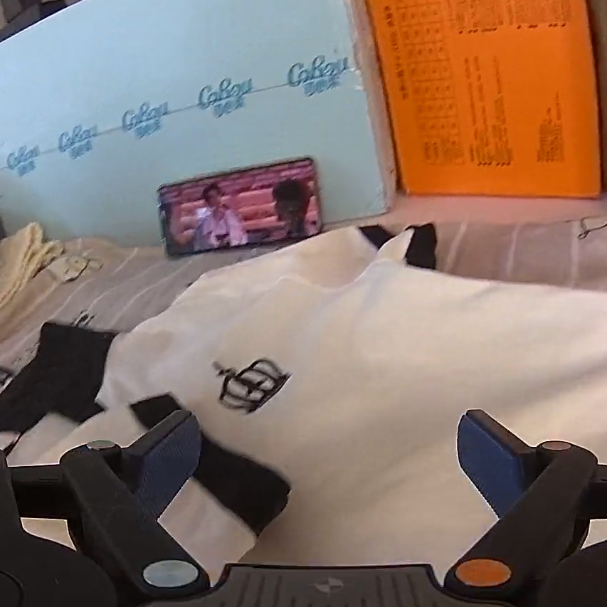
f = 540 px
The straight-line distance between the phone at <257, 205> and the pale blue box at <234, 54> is 6 in.
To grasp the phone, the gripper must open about 3 in.
